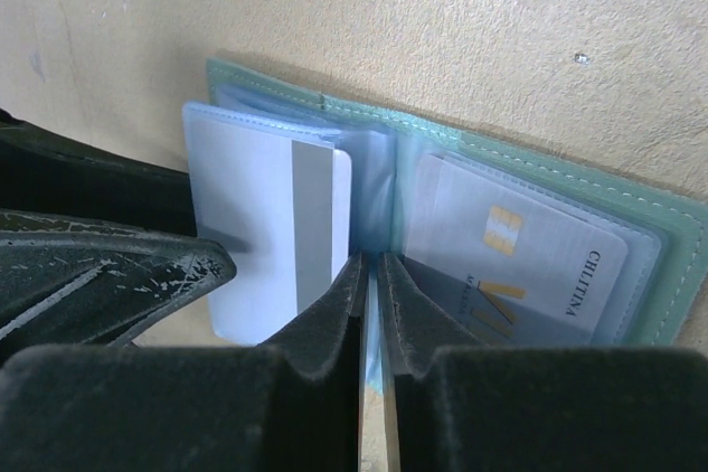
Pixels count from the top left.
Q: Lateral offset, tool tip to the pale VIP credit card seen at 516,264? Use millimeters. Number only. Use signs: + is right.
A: 35
